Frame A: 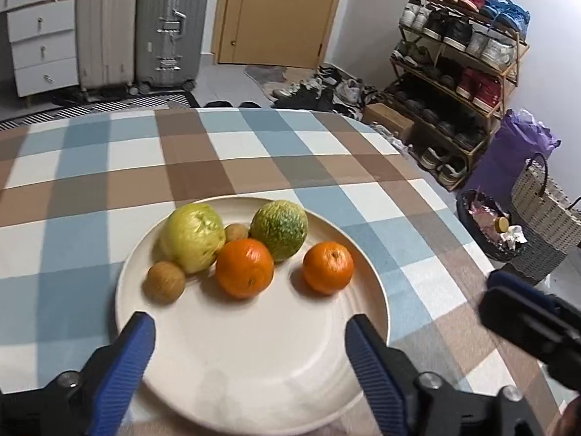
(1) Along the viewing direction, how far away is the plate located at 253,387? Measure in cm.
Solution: 18.6 centimetres
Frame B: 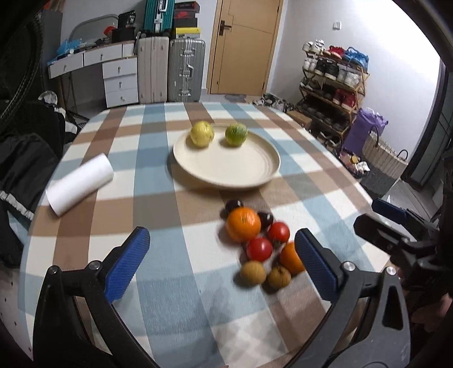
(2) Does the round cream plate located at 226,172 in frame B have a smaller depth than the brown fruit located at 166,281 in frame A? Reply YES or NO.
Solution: NO
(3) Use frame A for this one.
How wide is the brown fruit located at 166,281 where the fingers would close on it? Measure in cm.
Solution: 2.9 centimetres
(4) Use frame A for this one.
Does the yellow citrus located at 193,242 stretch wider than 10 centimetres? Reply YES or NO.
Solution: NO
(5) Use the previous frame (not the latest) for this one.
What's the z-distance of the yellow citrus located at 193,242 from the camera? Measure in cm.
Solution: 21.0 centimetres
